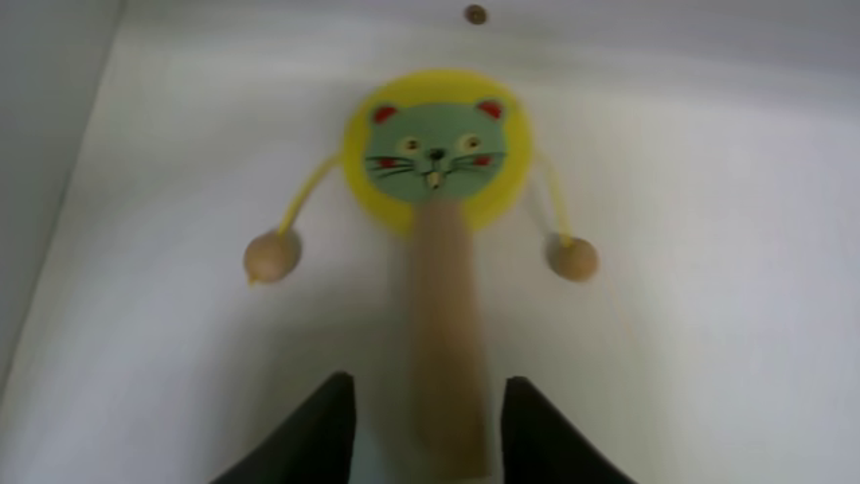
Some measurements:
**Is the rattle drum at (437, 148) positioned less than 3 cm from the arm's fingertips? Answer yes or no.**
no

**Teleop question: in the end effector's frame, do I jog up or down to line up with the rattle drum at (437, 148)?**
up

